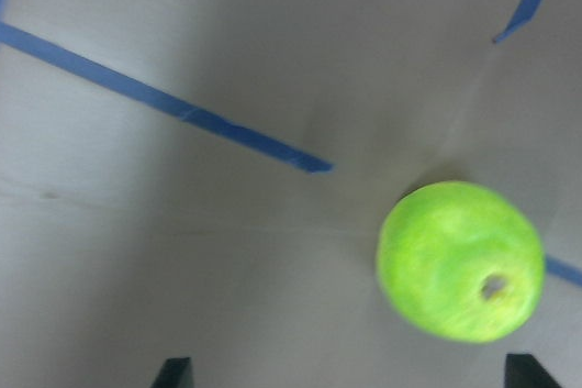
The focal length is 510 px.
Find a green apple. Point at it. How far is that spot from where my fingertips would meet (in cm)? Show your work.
Where the fingertips would meet: pixel (345, 366), depth ≈ 16.0 cm
Green apple: pixel (460, 257), depth ≈ 24.3 cm
Forward = object depth − fingertip depth = 24.3 − 16.0 = 8.3 cm
Right of the fingertips ≈ 6.1 cm
Down from the fingertips ≈ -2.2 cm
Distance = √(forward² + right² + down²) = √(8.3² + 6.1² + (-2.2)²) = 10.5 cm
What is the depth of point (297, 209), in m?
0.288
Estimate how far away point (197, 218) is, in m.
0.287
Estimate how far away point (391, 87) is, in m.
0.273
